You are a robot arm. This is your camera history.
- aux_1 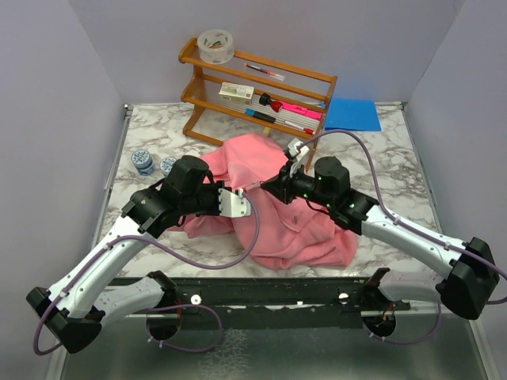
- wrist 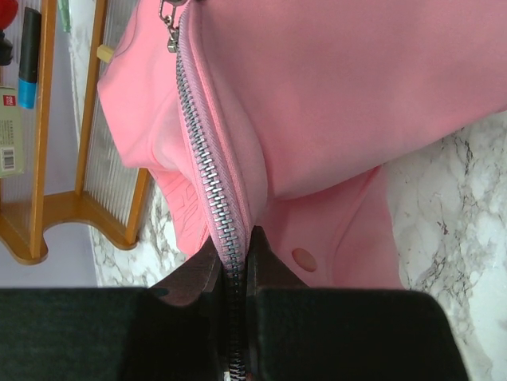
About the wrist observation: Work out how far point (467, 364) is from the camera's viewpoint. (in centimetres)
30.9 cm
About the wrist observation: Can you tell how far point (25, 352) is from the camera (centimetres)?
3.0 cm
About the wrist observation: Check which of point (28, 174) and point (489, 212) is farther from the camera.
point (28, 174)
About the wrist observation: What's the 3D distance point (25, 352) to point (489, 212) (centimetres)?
34.0 cm
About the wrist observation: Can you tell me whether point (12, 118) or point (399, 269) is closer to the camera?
point (399, 269)
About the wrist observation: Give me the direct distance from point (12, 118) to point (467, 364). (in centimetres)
58.9 cm
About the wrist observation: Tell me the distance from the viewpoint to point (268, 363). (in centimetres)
3.0 cm
